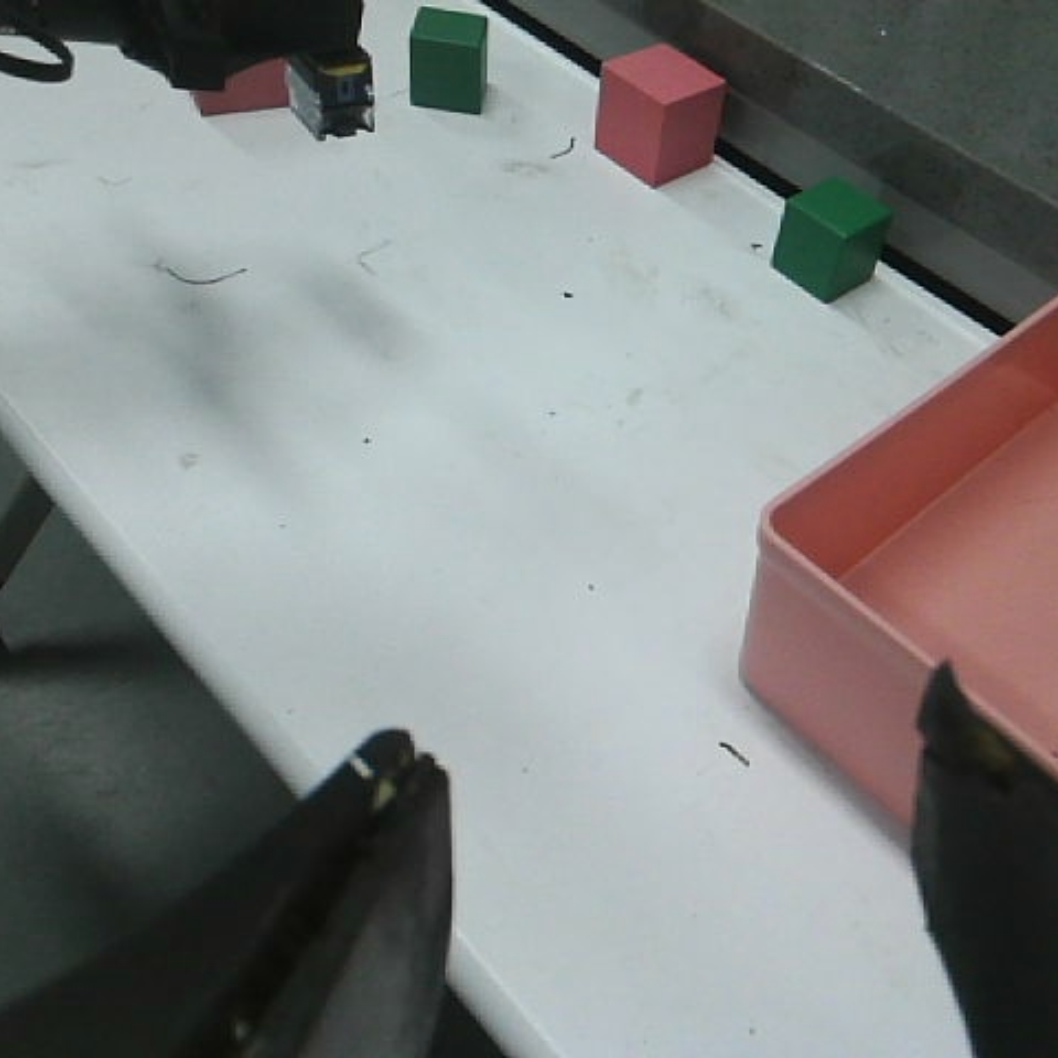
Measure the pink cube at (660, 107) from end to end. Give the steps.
Real size: about 9.4 cm
Endpoints: (652, 183), (667, 45)
Size in pixels = sqrt((667 - 652)^2 + (183 - 45)^2) = 139 px
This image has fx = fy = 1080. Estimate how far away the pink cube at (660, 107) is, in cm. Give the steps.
Depth = focal length * real size / size in pixels = 1080 * 9.4 / 139 = 73.0 cm
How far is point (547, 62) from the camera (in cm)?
82.0
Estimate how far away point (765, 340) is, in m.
0.640
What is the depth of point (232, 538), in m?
0.487
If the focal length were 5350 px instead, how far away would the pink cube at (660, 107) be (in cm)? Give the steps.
Depth = focal length * real size / size in pixels = 5350 * 9.4 / 139 = 361.8 cm
